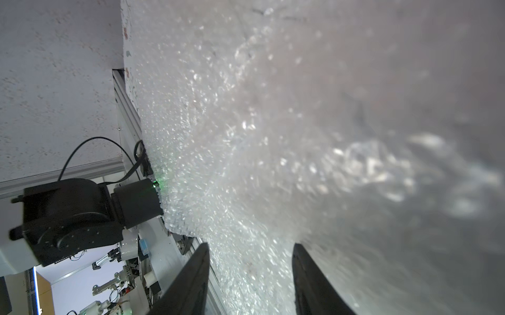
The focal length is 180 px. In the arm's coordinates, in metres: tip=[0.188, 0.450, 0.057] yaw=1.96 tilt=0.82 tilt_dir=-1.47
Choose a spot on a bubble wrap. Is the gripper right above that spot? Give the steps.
Bubble wrap: at (321, 114)
Where the gripper would land: (288, 225)
Error right in the image ≈ 0.018 m
Error up in the image ≈ 0.069 m
Image right, in the arm's axes = (cos(yaw), sin(yaw)) = (cos(1.96), sin(1.96)) = (-0.379, 0.925)
Image up, in the arm's axes = (-sin(yaw), cos(yaw)) = (-0.925, -0.379)
Move = error right · image right + error up · image up = 0.018 · (-0.379, 0.925) + 0.069 · (-0.925, -0.379) = (-0.071, -0.010) m
New position = tip + move = (0.188, 0.450) + (-0.071, -0.010) = (0.117, 0.440) m
Distance to move = √((-0.071)² + (-0.010)²) = 0.072 m
Lined up (within 0.02 m)? 0.072 ≥ 0.02, so no
